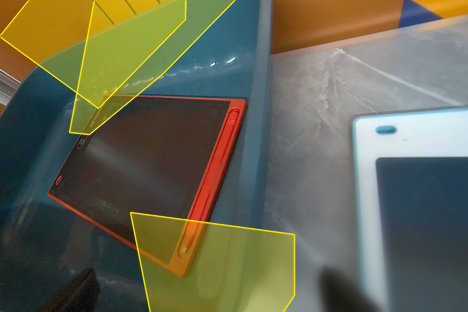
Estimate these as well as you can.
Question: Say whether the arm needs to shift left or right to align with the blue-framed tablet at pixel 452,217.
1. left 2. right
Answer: 2

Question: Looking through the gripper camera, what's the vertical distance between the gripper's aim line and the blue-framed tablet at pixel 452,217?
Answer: 0.7 centimetres up

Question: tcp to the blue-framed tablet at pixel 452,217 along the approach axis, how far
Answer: 2.9 centimetres

